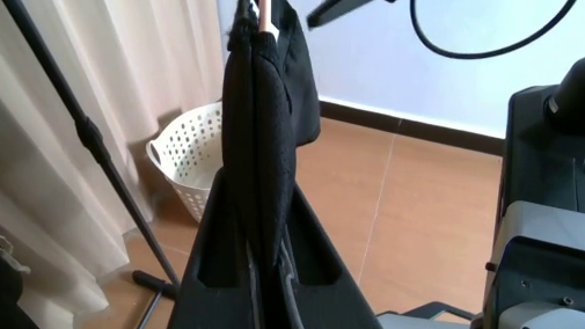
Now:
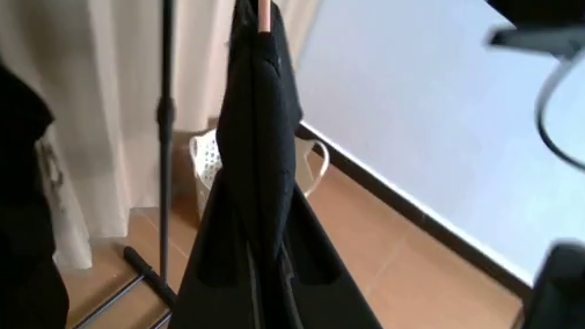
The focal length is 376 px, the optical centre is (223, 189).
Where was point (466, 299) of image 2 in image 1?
[471, 182]
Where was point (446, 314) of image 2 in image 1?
[457, 204]
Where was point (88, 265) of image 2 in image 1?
[105, 305]
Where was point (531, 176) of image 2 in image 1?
[481, 40]
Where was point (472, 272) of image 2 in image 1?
[466, 155]
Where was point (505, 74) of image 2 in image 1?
out of view
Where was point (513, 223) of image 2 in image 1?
[484, 92]
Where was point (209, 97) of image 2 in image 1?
[146, 99]
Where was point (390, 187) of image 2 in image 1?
[358, 108]
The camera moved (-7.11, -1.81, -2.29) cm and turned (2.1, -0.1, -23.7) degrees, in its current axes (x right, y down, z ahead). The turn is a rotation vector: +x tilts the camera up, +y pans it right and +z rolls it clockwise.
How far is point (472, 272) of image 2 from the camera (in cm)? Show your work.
In image 1: (466, 155)
Lens distortion: small
Corrected for the turn = (466, 155) rotated by (-2.1, 0.1, 23.7) degrees = (458, 269)
Parallax in x = 458 - 472 = -14 px
Pixels from centre = 458 - 223 = 235 px
Depth = (focal length × move right - pixels from centre × move ahead) / parallax = (376 × (-7.11) - 235 × (-2.29)) / (-14) = (-2673.36 - (-538.15)) / (-14) = -2135.21 / (-14) = 152.5 cm
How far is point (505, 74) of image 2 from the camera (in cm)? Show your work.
In image 1: out of view, so can't triangulate
Depth by eye ≈ 108.6 cm
